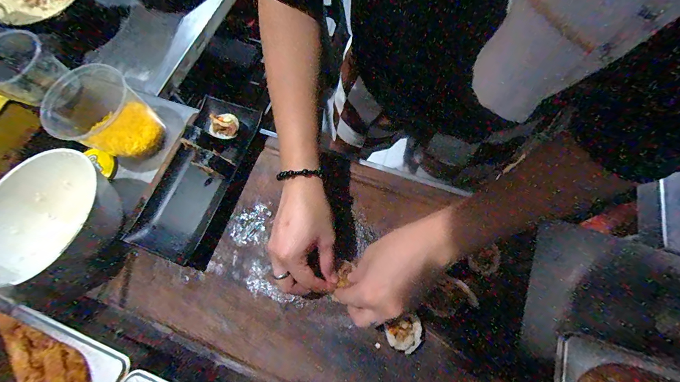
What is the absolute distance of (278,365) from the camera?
33.0 cm

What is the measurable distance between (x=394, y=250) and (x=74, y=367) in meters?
0.35

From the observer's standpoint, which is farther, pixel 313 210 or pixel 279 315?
pixel 279 315

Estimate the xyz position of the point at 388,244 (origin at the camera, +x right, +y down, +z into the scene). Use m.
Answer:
(0.047, 0.051, 0.278)

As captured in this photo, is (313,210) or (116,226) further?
(116,226)

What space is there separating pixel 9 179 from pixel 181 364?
1.100ft

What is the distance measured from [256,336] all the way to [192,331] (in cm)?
7.8

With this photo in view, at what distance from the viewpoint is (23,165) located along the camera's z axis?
386 mm

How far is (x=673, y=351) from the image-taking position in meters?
0.31

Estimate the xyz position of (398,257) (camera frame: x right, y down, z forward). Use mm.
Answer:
(54, 61, 266)

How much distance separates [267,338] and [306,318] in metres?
0.05

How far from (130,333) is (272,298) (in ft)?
0.56

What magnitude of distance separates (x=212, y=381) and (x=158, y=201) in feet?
0.75

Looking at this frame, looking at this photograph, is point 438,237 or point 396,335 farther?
point 396,335

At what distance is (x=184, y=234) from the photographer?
382 millimetres

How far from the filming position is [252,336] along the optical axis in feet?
1.14

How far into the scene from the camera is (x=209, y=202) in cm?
39.5

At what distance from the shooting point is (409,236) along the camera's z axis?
0.27 metres

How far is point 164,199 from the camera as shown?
0.38 meters

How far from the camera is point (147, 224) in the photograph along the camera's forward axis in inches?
14.57

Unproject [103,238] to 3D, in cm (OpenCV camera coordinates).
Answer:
(-28.7, 5.8, 35.2)

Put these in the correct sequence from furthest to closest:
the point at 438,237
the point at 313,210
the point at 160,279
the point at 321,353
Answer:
the point at 160,279 > the point at 321,353 > the point at 313,210 > the point at 438,237

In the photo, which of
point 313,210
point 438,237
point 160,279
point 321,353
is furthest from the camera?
point 160,279
